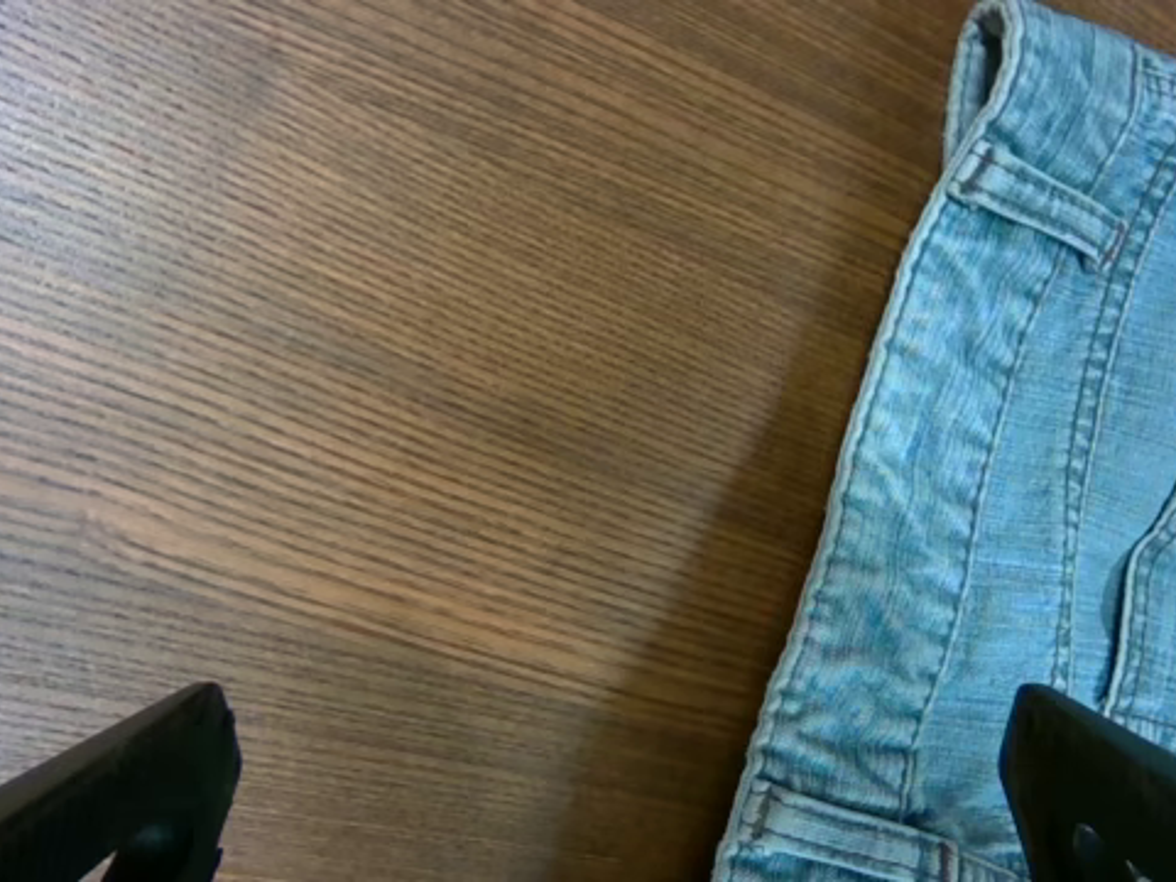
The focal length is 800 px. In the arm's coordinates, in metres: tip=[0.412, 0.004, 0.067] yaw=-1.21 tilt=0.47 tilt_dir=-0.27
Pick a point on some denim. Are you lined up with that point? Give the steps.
Denim: at (1118, 535)
Going straight down, the gripper lands at: (515, 567)
Gap right in the image ≈ 0.162 m
Gap up in the image ≈ 0.000 m
Image right, in the arm's axes = (cos(yaw), sin(yaw)) = (cos(-1.21), sin(-1.21)) = (0.353, -0.936)
Image up, in the arm's axes = (-sin(yaw), cos(yaw)) = (0.936, 0.353)
Move = gap right × image right + gap up × image up = 0.162 × (0.353, -0.936) + 0.000 × (0.936, 0.353) = (0.057, -0.152) m
Target = tip + move = (0.412, 0.004) + (0.057, -0.152) = (0.469, -0.148) m
Length of the move = √(0.057² + (-0.152)²) = 0.162 m
Lined up (within 0.02 m)? 0.162 ≥ 0.02, so no
